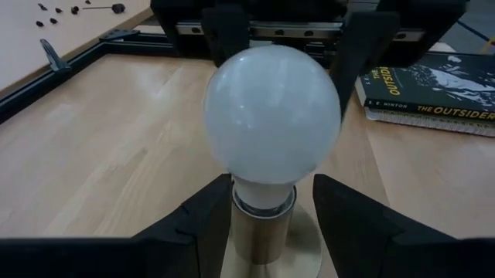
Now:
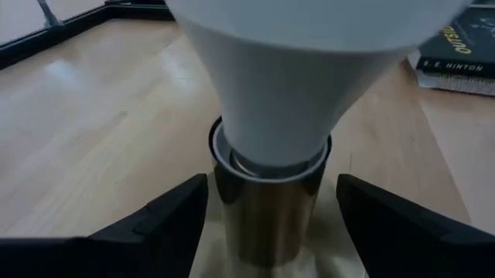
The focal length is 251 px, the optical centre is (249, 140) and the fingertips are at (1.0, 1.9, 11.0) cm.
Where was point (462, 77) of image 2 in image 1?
[394, 112]
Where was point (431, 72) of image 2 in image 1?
[374, 108]
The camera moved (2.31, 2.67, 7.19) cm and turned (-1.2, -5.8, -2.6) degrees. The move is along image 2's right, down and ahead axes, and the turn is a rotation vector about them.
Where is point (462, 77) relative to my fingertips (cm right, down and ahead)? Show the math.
Match in image 1: (394, 112)
Lens distortion: small
Corrected for the turn = (394, 112) rotated by (1.2, 5.8, 2.6) degrees = (432, 112)
Shift in y = 112 - 77 = 35 px
Pixels from centre = 112 - 140 = -28 px
Depth = (focal length * move down - pixels from centre * move ahead) / shift = (251 * 2.67 - (-28) * 7.19) / 35 = (670.17 - (-201.32)) / 35 = 871.49 / 35 = 24.9 cm
Right of the camera ~ 21.5 cm
Down from the camera ~ -6.3 cm
Offset = (right, down, depth) - fingertips = (21.5, -6.3, 24.9) - (1.0, 1.9, 11.0) = (20.5, -8.2, 13.9) cm
Would the fingertips close on that exact spot? no
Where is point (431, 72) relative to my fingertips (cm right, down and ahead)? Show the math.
Match in image 1: (374, 108)
Lens distortion: small
Corrected for the turn = (374, 108) rotated by (1.2, 5.8, 2.6) degrees = (409, 107)
Shift in y = 107 - 72 = 35 px
Pixels from centre = 107 - 140 = -33 px
Depth = (focal length * move down - pixels from centre * move ahead) / shift = (251 * 2.67 - (-33) * 7.19) / 35 = (670.17 - (-237.27)) / 35 = 907.44 / 35 = 25.9 cm
Right of the camera ~ 19.0 cm
Down from the camera ~ -7.1 cm
Offset = (right, down, depth) - fingertips = (19.0, -7.1, 25.9) - (1.0, 1.9, 11.0) = (18.0, -9.0, 14.9) cm
Would the fingertips close on that exact spot? no
